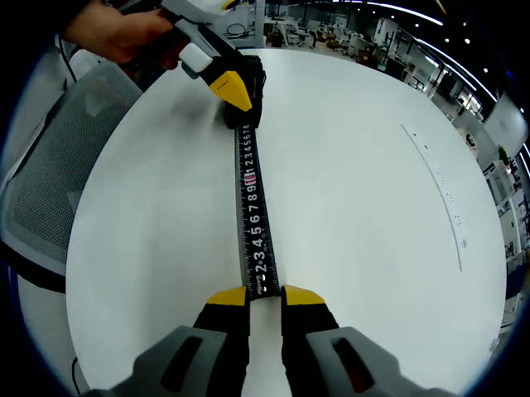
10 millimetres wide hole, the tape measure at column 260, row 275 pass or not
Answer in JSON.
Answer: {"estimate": false}
